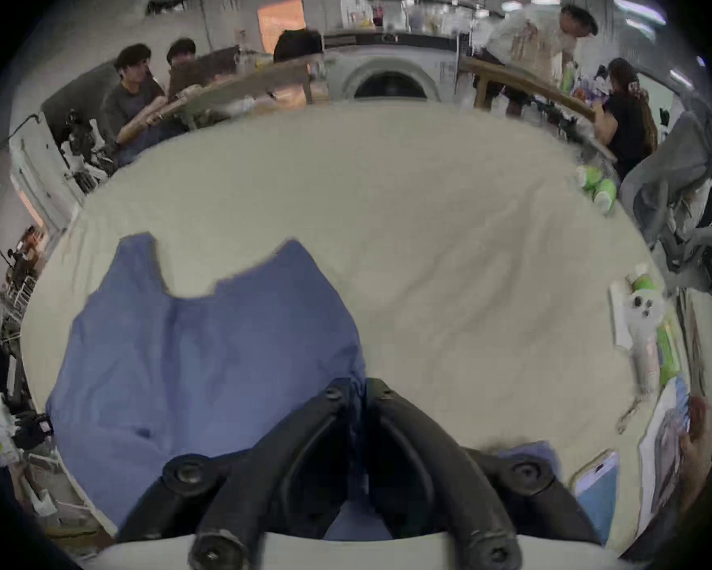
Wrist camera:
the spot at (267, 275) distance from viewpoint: 18.8 cm
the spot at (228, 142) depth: 46.9 cm
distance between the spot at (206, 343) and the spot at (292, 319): 8.0 cm
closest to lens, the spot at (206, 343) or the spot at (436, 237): the spot at (206, 343)
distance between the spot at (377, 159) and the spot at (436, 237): 18.3 cm
